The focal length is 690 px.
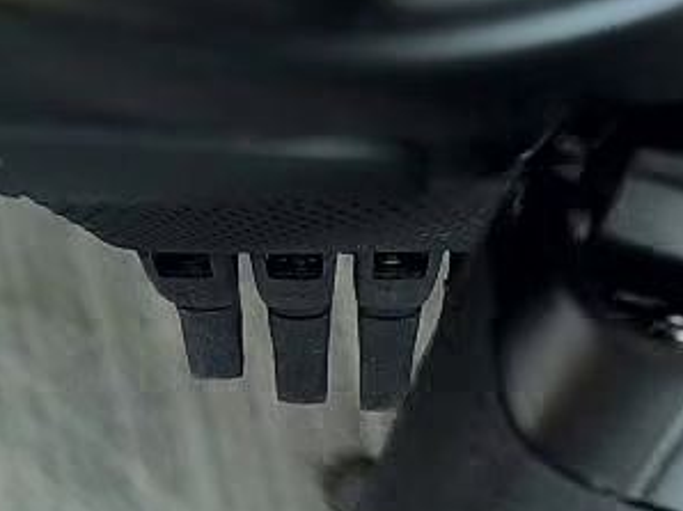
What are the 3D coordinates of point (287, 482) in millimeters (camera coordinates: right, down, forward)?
(-47, 199, 590)

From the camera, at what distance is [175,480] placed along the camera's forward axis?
0.58m

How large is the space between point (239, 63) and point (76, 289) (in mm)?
571

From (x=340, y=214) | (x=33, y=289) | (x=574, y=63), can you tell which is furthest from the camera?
(x=33, y=289)

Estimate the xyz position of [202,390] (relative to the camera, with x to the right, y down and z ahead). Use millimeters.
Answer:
(-119, 116, 590)

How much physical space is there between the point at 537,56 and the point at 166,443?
0.58m

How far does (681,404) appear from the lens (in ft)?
0.18

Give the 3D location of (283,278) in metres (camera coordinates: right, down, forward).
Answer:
(-0.010, 0.004, 0.122)

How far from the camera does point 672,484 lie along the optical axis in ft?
0.19

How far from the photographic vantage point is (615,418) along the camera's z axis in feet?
0.19

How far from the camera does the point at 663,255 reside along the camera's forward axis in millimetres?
60

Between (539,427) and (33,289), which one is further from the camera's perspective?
(33,289)

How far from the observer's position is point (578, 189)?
0.06 metres

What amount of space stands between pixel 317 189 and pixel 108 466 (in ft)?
1.86

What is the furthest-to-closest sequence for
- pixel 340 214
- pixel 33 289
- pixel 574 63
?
pixel 33 289
pixel 340 214
pixel 574 63

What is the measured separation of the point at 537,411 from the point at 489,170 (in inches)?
0.90

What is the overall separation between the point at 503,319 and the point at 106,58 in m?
0.04

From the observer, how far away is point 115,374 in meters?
0.58

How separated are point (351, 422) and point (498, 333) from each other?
557mm

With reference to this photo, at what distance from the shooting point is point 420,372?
8.0 centimetres

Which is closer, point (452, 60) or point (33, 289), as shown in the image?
point (452, 60)

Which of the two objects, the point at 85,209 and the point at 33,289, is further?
the point at 33,289

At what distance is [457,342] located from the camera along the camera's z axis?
0.235ft
